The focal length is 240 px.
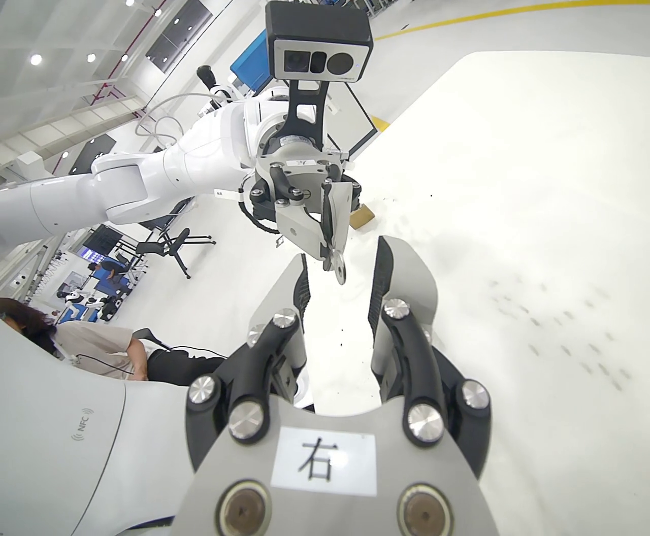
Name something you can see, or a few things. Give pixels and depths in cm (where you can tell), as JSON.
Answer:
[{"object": "tabletop", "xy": [558, 325], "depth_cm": 18.7}, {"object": "small silver key", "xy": [339, 268]}]

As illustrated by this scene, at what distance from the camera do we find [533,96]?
0.320 metres

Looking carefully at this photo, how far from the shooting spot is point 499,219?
26.8cm

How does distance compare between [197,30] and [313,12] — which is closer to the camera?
[313,12]

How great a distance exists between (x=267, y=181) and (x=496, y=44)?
9.072ft

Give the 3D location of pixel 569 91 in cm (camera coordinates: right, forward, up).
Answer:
(31.1, 28.6, 21.9)

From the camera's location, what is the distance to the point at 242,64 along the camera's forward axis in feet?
5.423

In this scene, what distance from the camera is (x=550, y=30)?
1.519 m

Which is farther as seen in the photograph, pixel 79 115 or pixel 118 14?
pixel 79 115

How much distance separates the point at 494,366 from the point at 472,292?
2.87 inches

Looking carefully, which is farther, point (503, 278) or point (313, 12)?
point (503, 278)

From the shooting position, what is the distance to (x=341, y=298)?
1.234 feet

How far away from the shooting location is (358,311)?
339mm

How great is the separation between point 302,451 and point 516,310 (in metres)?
0.236

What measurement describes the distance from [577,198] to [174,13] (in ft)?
23.756

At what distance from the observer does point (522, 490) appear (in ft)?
0.502

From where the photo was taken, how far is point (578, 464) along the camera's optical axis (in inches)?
5.53

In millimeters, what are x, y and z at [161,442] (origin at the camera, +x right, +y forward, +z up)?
(-235, 318, -257)
